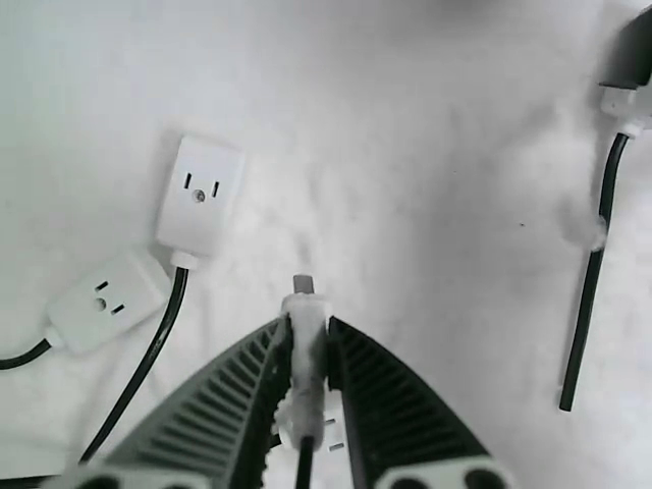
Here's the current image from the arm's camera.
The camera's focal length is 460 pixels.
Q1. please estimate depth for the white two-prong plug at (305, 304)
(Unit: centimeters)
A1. 13.2 cm.

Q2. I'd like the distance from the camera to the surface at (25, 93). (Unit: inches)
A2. 7.9 in.

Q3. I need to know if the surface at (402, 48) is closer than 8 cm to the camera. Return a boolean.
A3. False

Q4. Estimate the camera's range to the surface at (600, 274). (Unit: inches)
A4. 8.3 in.

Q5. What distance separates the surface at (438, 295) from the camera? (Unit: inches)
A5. 8.3 in.

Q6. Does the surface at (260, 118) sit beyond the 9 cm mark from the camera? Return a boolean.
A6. True

